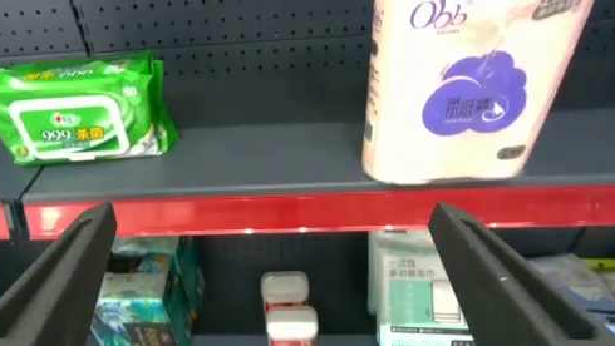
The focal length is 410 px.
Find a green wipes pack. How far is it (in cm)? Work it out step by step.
Position in the image: (75, 110)
Endpoints: (63, 61), (72, 161)
Span in pixels = √((72 - 63)² + (161 - 61)²) = 100 px
Actual span ≈ 10.8 cm
Depth = focal length · actual span / span in pixels = 410 · 10.8 / 100 = 44.3 cm
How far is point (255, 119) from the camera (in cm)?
52.9
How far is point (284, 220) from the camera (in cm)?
42.0
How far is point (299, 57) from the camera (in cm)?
60.5
